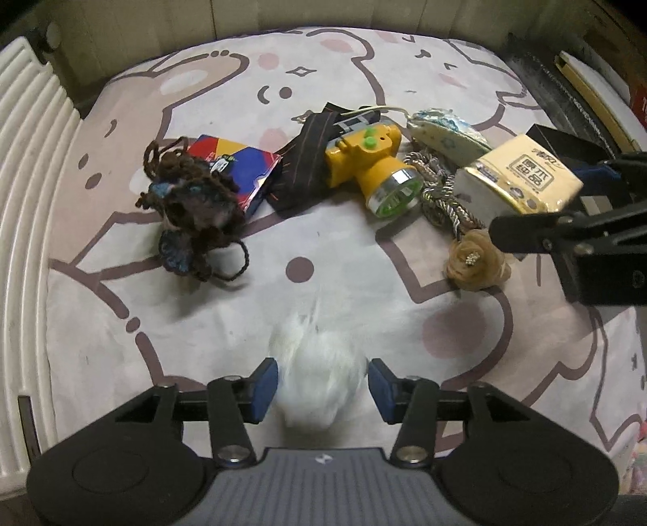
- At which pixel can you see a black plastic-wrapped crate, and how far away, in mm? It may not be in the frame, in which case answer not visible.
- not visible
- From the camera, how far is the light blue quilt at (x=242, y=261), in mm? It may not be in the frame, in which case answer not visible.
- not visible
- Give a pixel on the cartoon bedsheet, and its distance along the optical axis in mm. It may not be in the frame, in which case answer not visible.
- (x=323, y=80), 292 millimetres
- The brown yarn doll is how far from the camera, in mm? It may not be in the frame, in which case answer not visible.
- approx. 173 millimetres
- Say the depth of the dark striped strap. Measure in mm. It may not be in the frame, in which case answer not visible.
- approx. 214 millimetres
